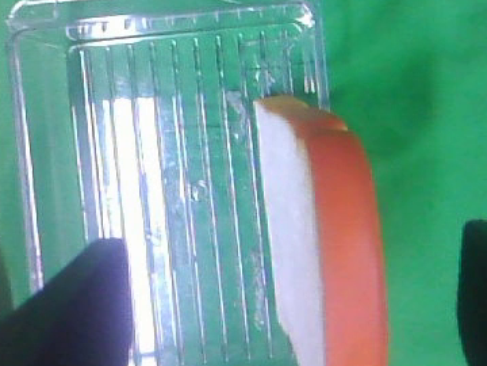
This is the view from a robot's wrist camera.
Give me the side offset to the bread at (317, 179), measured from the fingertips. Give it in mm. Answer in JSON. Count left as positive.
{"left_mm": -12}
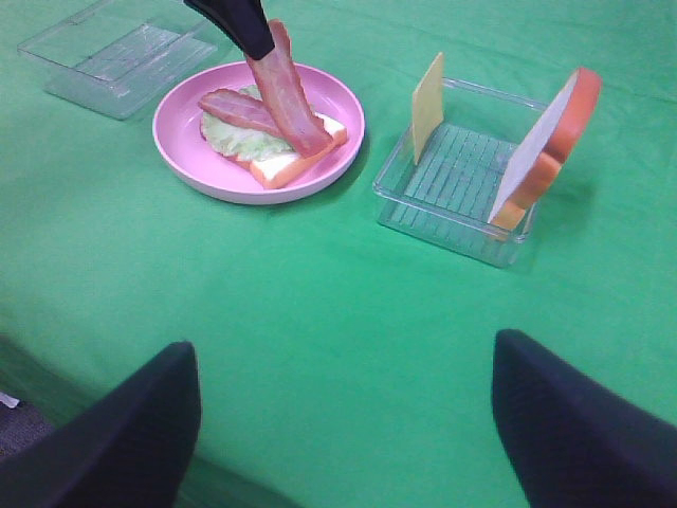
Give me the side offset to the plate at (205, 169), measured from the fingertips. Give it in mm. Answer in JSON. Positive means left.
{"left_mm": 119}
